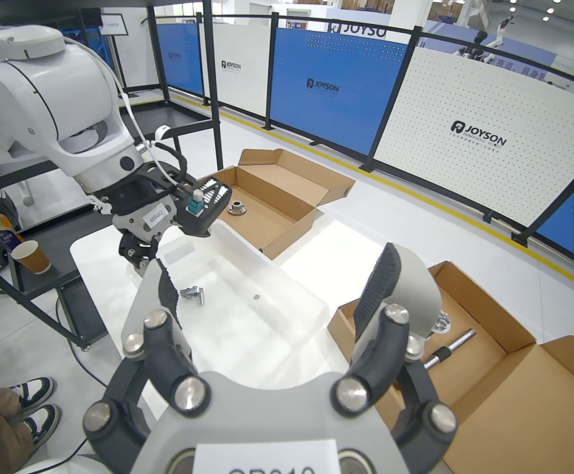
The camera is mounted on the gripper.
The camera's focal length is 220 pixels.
### Estimate depth: the spot at [340, 134].
[a] 13.9 ft [b] 6.6 ft
b

### Measure the spot at [159, 326] to the spot at [345, 75], straight line.
[a] 4.4 ft [b] 12.1 ft [c] 7.3 ft
c

### If you measured straight from the spot at [276, 70] to the spot at [296, 198] with a ruler, what would you get?
[a] 7.1 ft [b] 4.6 ft
a

### What distance separates the spot at [345, 75] from the camera?
[a] 1.7 ft [b] 2.5 ft [c] 3.8 ft [d] 5.7 ft
d

